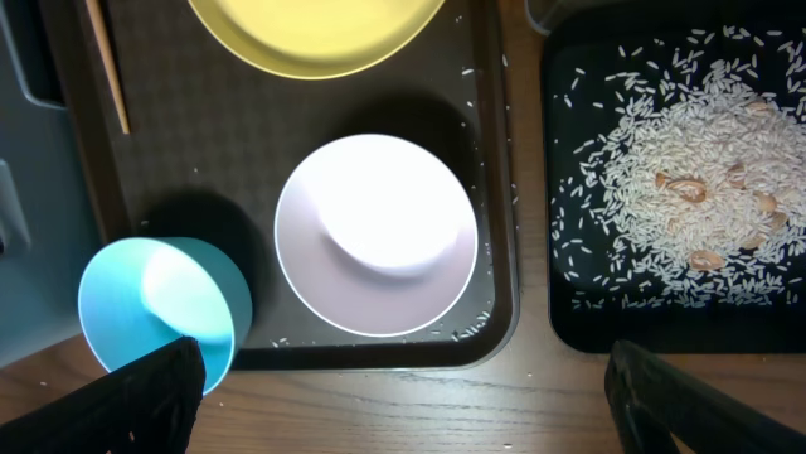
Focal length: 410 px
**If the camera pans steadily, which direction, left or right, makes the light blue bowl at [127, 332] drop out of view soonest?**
Right.

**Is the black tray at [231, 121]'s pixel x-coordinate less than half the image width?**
Yes.

